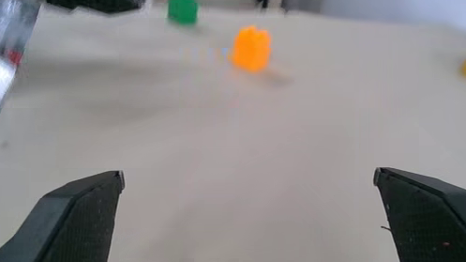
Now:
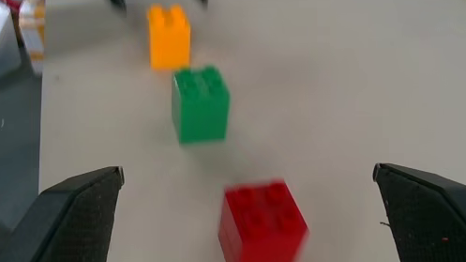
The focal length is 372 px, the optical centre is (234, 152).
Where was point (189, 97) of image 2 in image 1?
moved
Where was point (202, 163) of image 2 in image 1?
[143, 242]
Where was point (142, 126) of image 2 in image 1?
hidden
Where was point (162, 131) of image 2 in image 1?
hidden
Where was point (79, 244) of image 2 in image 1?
on the gripper
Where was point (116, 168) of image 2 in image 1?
on the gripper
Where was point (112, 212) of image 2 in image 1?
on the gripper
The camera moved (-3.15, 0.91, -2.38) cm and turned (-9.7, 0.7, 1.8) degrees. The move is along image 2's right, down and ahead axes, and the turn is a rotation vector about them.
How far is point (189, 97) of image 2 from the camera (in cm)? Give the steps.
In image 1: it moved, so can't triangulate
Depth by eye ≈ 22.1 cm
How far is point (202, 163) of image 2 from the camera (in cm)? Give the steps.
In image 1: (143, 242)
Lens distortion: small
Corrected for the turn = (143, 242) rotated by (9.7, -0.7, -1.8) degrees = (142, 180)
Shift in x = 142 - 202 = -60 px
Pixels from centre = 142 - 234 = -92 px
Depth = (focal length · move right - pixels from centre · move ahead) / shift = (372 · (-3.15) - (-92) · (-2.38)) / (-60) = (-1171.8 - 218.96) / (-60) = -1390.76 / (-60) = 23.2 cm
